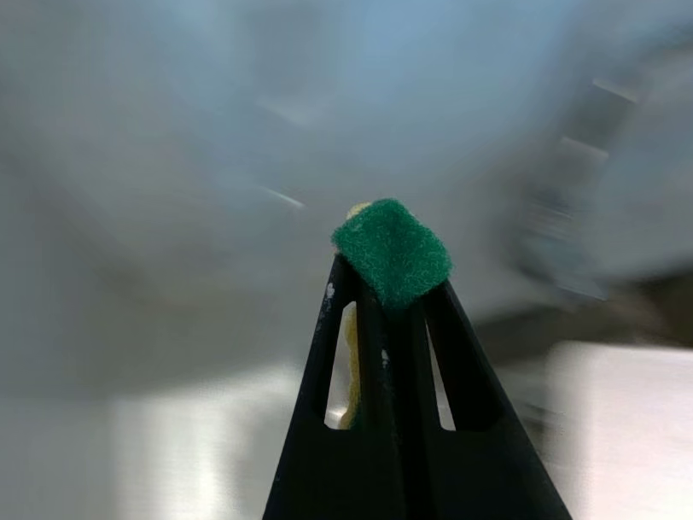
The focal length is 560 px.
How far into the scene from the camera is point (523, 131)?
54.3 centimetres

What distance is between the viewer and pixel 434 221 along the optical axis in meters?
0.61

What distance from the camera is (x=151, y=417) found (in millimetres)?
541

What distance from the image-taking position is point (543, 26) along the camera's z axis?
466mm

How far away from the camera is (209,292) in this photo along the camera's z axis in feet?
2.00

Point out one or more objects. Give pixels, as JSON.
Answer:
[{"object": "green scrub sponge", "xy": [391, 252]}]

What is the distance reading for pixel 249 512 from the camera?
1.616ft

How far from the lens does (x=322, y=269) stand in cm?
61.8

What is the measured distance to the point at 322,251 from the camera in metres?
0.62
